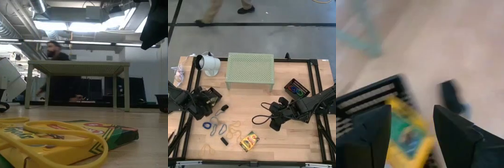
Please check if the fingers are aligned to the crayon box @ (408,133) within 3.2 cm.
no

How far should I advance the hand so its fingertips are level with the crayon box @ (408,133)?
4.0 cm

